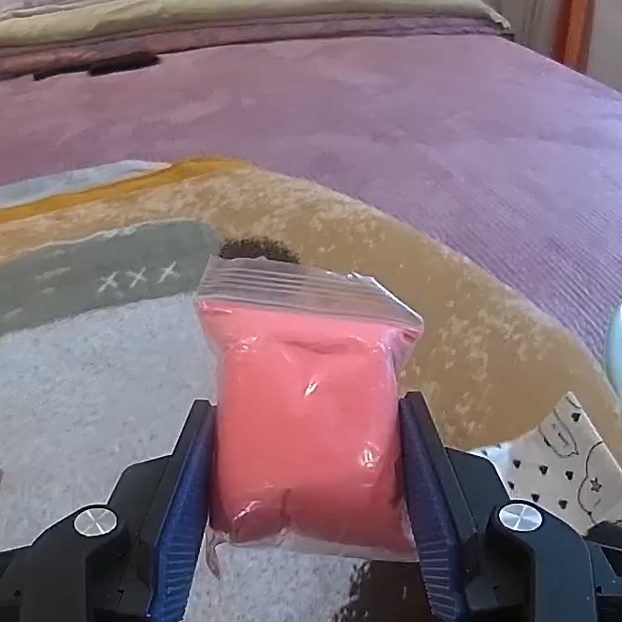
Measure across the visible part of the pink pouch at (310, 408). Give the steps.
Real size ≈ 3.7 cm
Opposite edges: (216, 406), (398, 411)
Size in the image = √((398 − 216)² + (411 − 406)²) = 182 px
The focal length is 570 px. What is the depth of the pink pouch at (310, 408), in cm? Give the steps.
Depth = focal length × real size / size in the image = 570 × 3.7 / 182 = 11.6 cm
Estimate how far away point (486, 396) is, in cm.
23.7
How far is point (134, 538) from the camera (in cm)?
7.3
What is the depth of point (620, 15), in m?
1.90
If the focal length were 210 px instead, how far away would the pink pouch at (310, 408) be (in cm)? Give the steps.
Depth = focal length × real size / size in the image = 210 × 3.7 / 182 = 4.3 cm
